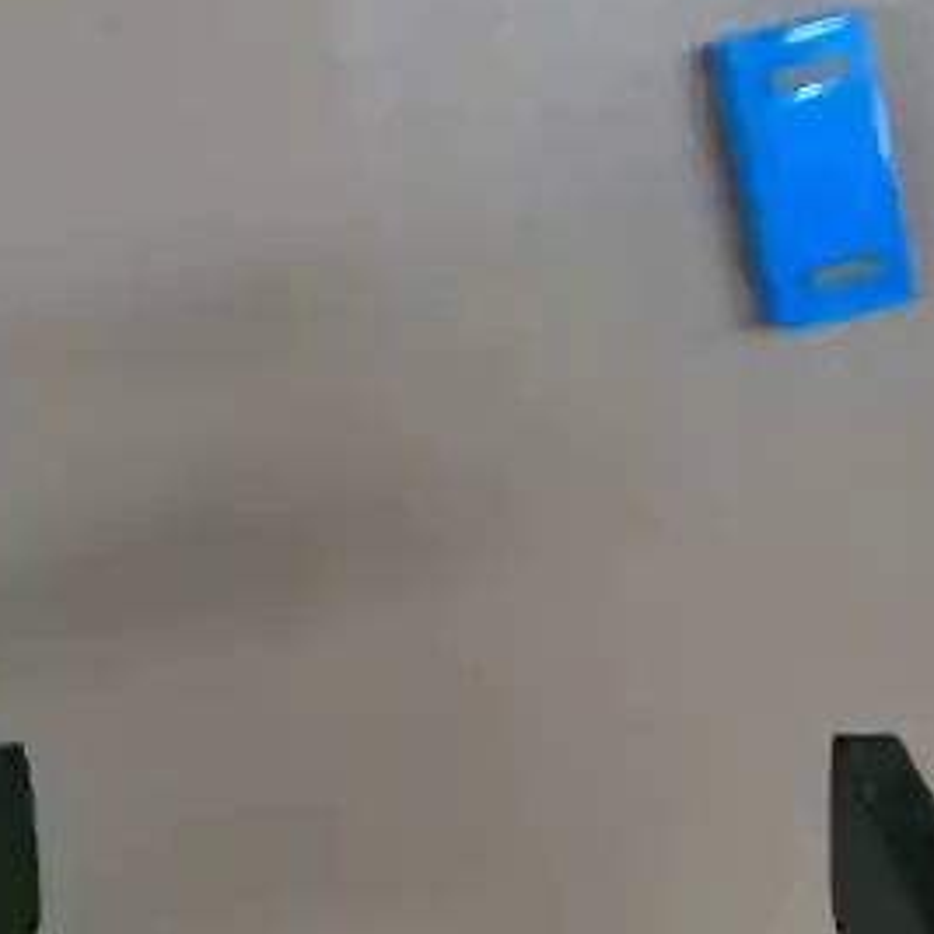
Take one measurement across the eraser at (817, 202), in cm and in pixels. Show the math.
True size: about 10.8 cm
Endpoints: (782, 23), (841, 318)
Apparent size = sqrt((841 - 782)^2 + (318 - 23)^2) = 301 px
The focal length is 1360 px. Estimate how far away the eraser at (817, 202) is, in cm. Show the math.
Distance from the camera = focal length * true size / apparent size = 1360 * 10.8 / 301 = 48.8 cm
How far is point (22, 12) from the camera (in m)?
0.488
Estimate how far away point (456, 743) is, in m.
0.534
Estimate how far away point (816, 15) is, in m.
0.505
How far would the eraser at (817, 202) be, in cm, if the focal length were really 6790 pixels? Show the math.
Distance from the camera = focal length * true size / apparent size = 6790 * 10.8 / 301 = 243.6 cm
